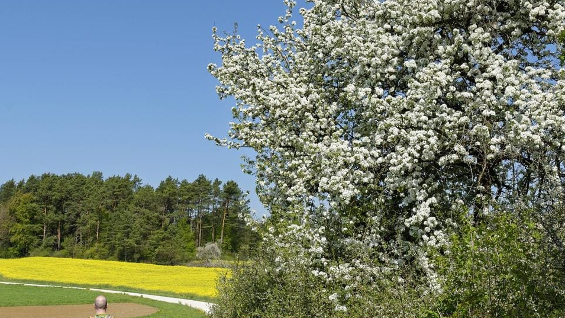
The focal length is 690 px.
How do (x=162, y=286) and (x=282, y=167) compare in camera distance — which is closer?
(x=282, y=167)

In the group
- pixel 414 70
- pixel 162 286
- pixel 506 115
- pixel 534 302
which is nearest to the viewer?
pixel 534 302

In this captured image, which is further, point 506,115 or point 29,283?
point 29,283

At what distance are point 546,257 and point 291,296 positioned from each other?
6.22m

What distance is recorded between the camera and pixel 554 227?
6.54 m

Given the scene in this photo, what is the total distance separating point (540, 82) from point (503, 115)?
1.21 metres

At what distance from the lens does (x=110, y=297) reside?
49.0 m

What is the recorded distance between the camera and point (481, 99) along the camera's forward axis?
13.1 meters

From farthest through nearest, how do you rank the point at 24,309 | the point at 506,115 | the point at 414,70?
the point at 24,309 → the point at 414,70 → the point at 506,115

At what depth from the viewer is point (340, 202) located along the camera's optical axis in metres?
14.7

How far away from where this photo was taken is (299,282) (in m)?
12.2

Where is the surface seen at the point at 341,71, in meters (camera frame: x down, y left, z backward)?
(-2.18, -1.45, -17.22)

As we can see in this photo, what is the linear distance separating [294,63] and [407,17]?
5.01 m

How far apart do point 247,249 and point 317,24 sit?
661 centimetres

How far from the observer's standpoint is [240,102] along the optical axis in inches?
762

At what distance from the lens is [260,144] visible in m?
17.9

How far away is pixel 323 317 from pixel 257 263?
427 centimetres

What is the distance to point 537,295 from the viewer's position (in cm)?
596

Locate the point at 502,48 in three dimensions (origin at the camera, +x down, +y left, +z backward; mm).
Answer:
(-2362, -4629, -14979)

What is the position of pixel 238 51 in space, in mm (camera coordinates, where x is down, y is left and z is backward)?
(-3185, 1297, -20187)

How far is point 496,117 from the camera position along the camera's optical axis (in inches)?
530

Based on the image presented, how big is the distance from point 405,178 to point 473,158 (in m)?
1.33

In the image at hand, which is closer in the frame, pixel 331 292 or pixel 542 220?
pixel 542 220
